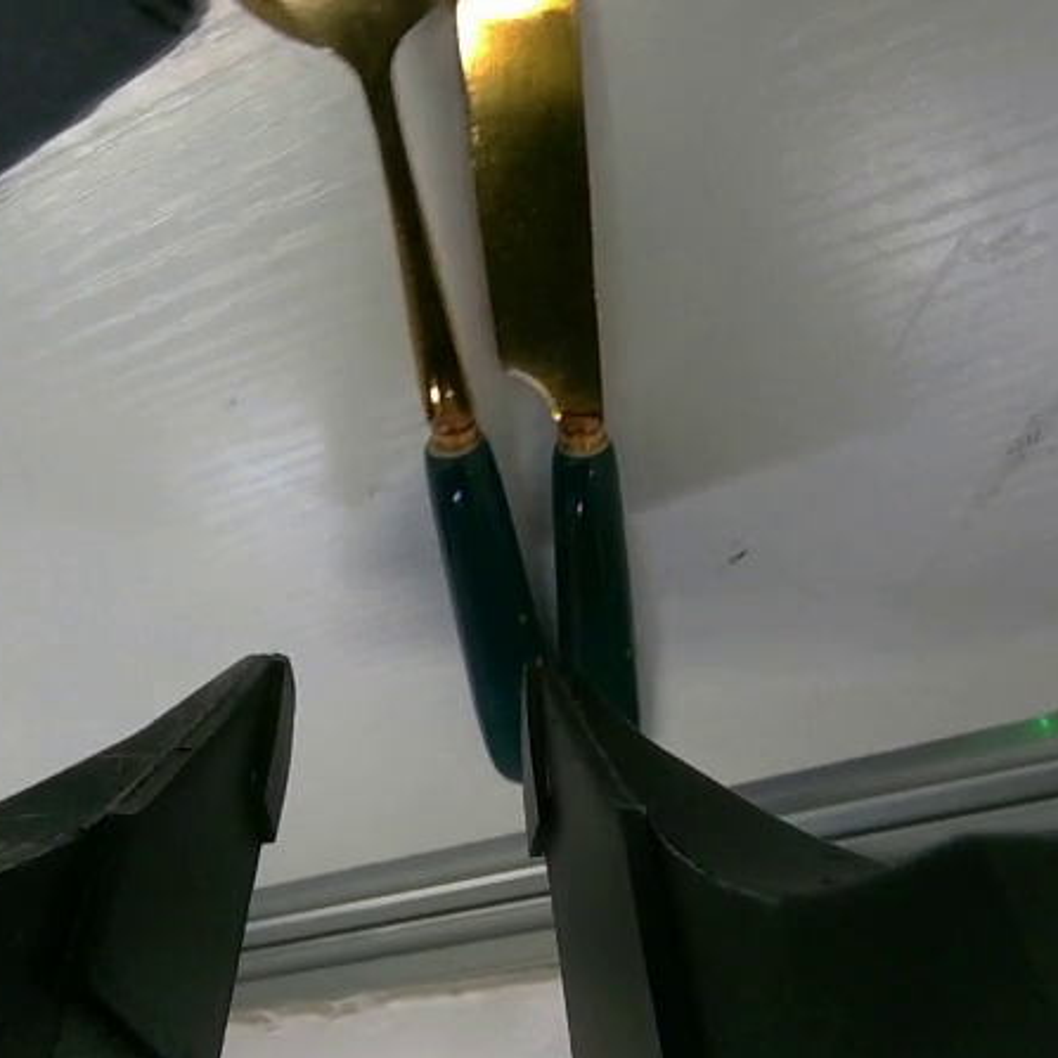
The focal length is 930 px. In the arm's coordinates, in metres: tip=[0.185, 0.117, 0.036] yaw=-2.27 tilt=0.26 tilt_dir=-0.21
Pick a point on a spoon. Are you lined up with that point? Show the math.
Spoon: pixel (491, 614)
Spot straight below the gripper: (429, 571)
Error right in the image ≈ 0.012 m
Error up in the image ≈ -0.002 m
Image right, in the arm's axes = (cos(yaw), sin(yaw)) = (cos(-2.27), sin(-2.27)) = (-0.644, -0.765)
Image up, in the arm's axes = (-sin(yaw), cos(yaw)) = (0.765, -0.644)
Move = error right × image right + error up × image up = 0.012 × (-0.644, -0.765) + (-0.002) × (0.765, -0.644) = (-0.009, -0.008) m
Goal = tip + move = (0.185, 0.117) + (-0.009, -0.008) = (0.176, 0.109) m
Distance to move = √((-0.009)² + (-0.008)²) = 0.012 m
Lined up (within 0.02 m)? 0.012 < 0.02, so yes
